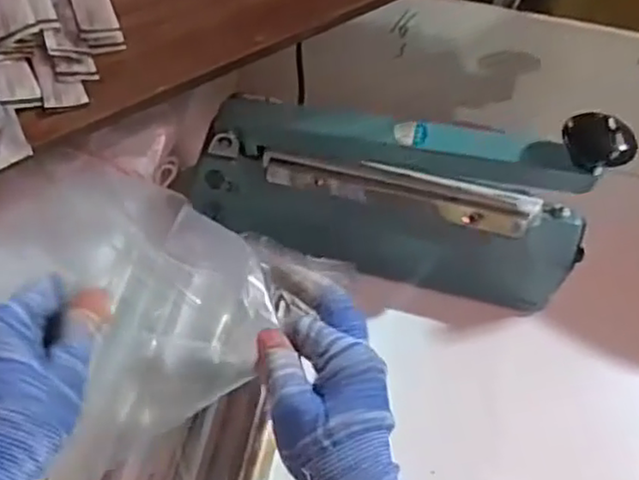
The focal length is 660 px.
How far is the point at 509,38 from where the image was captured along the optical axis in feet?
1.99

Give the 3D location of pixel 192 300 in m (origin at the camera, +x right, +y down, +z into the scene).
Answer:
(-0.096, 0.045, 0.485)

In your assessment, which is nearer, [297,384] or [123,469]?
[297,384]

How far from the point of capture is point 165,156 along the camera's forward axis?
0.53 m

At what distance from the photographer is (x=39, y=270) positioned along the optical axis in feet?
1.53

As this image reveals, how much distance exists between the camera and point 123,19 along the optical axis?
48.7 centimetres

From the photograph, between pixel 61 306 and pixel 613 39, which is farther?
pixel 613 39

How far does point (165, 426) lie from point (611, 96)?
0.47 m

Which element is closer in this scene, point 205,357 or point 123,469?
point 123,469

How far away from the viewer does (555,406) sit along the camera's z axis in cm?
54.7

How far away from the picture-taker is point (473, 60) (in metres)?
0.62

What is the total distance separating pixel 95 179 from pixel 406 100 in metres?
0.31

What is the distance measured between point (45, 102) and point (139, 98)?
0.214ft

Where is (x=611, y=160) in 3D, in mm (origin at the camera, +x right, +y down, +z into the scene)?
(190, -53, 493)

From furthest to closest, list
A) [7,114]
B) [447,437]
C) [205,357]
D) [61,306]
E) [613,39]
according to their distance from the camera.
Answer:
[613,39] > [447,437] > [205,357] > [7,114] > [61,306]

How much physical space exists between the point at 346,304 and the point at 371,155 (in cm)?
17.7

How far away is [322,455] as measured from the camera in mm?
328

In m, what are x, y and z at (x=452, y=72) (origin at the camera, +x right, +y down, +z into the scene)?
(0.113, -0.149, 0.632)

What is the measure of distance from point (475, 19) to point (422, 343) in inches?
10.86

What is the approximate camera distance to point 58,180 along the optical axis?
475 mm

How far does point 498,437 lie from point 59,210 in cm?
37.1

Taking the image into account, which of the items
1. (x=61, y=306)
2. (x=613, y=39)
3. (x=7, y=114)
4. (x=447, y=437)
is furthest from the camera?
(x=613, y=39)

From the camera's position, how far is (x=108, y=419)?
0.43 meters
